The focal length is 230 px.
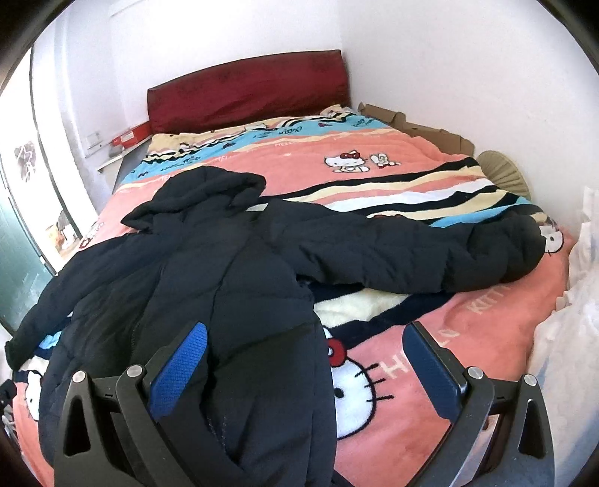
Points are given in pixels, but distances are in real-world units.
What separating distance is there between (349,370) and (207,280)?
0.647 ft

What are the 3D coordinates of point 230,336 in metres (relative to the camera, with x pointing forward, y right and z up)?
(0.201, -0.069, -0.077)

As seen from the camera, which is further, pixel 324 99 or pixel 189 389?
pixel 324 99

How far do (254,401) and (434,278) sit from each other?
0.242 m

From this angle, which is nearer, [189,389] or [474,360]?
[189,389]

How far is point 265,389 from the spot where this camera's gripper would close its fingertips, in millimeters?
72

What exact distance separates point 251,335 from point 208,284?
10.0 centimetres

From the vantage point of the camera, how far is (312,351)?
0.184m

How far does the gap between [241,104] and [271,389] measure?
64.62 inches

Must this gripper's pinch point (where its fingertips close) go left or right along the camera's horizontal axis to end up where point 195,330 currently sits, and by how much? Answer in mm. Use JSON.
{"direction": "left", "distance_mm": 52}

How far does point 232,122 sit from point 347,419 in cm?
166.3

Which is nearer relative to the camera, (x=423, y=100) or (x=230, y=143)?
(x=423, y=100)

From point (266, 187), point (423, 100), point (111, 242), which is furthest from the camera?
point (423, 100)

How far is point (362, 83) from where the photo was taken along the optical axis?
46.50 inches

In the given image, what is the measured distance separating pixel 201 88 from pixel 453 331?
5.773 ft

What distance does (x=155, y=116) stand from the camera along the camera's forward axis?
1164 mm

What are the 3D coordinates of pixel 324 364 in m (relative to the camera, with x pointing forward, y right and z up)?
(0.180, 0.017, -0.092)

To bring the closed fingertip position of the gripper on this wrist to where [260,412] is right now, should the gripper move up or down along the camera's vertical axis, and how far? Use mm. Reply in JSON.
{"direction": "down", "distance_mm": 75}

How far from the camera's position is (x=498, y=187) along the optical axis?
1.491 ft

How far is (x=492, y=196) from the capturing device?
43.5 centimetres

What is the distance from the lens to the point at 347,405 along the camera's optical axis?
7.21 inches

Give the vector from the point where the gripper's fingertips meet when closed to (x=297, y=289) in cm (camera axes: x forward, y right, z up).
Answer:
(11.5, -0.8, 0.0)

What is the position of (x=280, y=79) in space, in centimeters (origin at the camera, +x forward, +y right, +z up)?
(124.1, -16.1, 119.3)

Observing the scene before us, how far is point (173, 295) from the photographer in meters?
0.259

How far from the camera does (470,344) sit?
7.90 inches

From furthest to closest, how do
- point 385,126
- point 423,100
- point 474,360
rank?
point 385,126 > point 423,100 > point 474,360

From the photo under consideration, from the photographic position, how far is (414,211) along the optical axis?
1.501 ft
